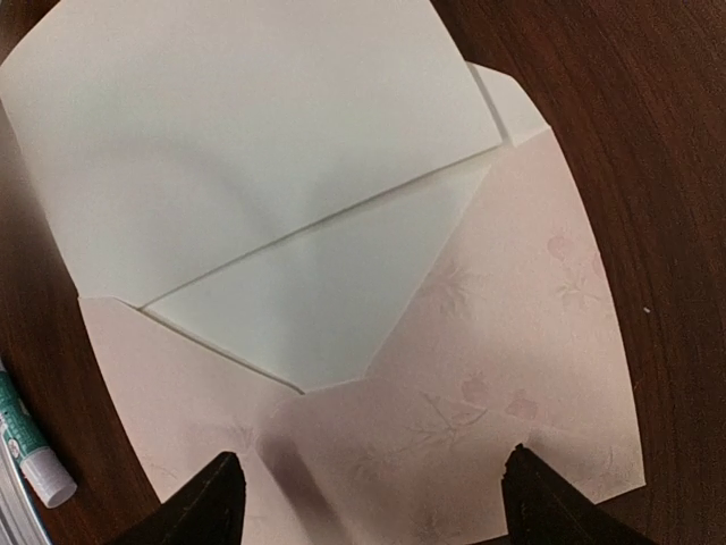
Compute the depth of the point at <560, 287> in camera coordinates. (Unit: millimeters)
It's about 93 millimeters away.
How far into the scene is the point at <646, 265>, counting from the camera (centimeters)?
That's 8.8 centimeters.
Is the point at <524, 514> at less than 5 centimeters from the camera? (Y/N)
N
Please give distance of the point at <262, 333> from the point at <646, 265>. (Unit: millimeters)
Somewhere around 111 millimeters.
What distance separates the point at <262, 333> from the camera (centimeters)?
The point at <262, 333> sits about 10.7 centimeters away.
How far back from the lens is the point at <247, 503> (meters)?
It's 0.106 meters away.
